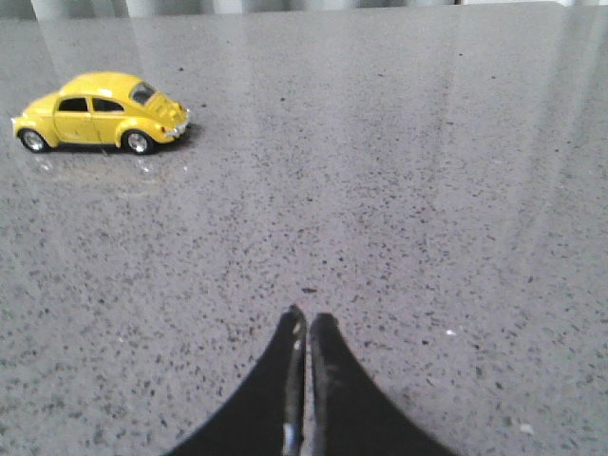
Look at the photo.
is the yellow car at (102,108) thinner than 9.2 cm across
Yes.

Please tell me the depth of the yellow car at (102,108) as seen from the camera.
28.6 cm or so.

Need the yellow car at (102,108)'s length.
It's 10.2 cm long.

